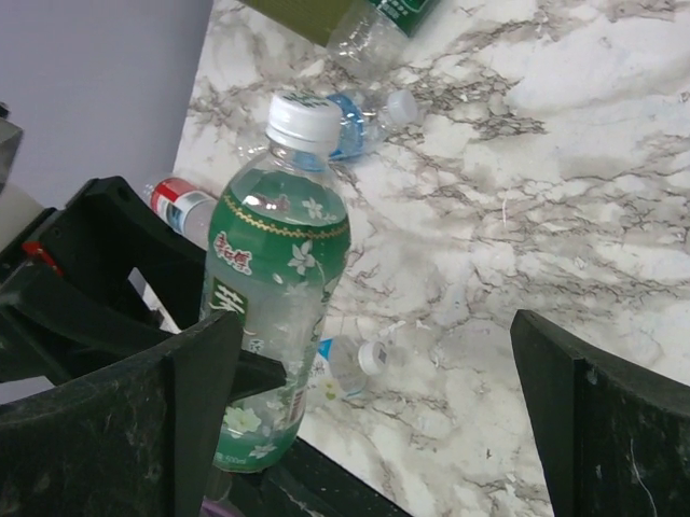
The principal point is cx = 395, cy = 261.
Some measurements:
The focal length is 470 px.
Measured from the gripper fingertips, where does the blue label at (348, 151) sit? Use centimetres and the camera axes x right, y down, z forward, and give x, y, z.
-4.1, -13.3, 33.7
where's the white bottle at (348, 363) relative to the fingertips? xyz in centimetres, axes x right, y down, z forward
-3.7, 7.8, 29.3
